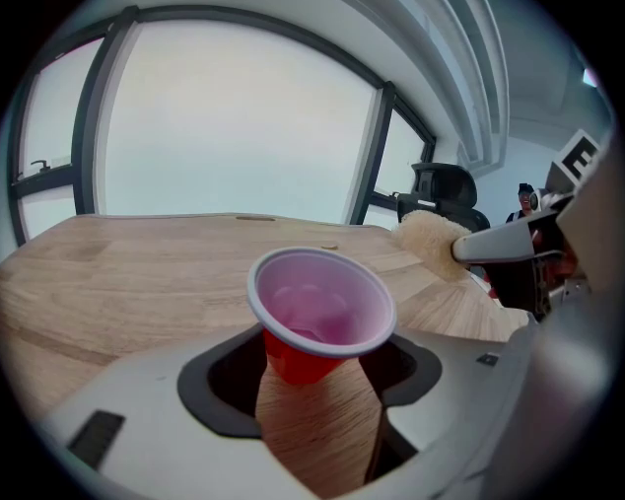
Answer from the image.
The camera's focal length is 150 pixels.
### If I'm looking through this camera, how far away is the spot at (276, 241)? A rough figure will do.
31 centimeters, roughly.

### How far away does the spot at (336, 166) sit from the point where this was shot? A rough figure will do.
Estimated at 87 centimeters.

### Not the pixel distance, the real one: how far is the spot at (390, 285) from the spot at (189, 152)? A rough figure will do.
Estimated: 89 centimeters.

